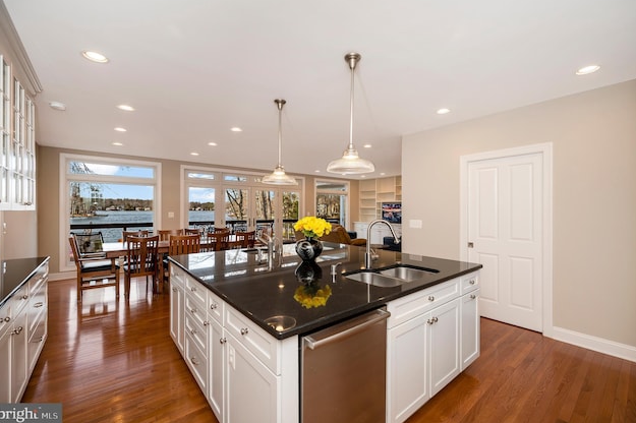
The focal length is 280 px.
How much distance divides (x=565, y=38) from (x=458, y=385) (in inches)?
99.8

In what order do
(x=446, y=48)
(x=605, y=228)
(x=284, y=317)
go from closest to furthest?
(x=284, y=317) < (x=446, y=48) < (x=605, y=228)

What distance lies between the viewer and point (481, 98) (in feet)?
9.31

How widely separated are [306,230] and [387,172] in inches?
258

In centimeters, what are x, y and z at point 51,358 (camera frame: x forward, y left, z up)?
(244, 232, -128)

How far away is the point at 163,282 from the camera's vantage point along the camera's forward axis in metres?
4.33

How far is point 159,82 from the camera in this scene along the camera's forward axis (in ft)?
8.22

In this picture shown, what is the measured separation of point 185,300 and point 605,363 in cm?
357

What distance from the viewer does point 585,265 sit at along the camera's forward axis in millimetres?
2718

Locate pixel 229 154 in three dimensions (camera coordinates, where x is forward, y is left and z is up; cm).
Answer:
(571, 181, 118)

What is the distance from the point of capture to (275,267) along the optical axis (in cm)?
219

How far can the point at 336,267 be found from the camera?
2220 mm

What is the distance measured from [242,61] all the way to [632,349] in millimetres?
4113

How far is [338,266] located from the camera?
226 cm

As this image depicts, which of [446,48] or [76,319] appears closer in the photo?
[446,48]

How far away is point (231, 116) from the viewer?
3439 mm

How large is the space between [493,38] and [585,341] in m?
2.92

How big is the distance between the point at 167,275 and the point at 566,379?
200 inches

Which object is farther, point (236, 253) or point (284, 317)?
point (236, 253)

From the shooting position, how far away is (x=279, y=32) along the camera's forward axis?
1.79 m

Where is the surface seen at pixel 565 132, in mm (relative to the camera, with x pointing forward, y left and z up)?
(2816, -2489, 794)

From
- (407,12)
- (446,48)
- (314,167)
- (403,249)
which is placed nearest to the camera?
(407,12)

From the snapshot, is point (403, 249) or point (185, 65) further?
point (403, 249)
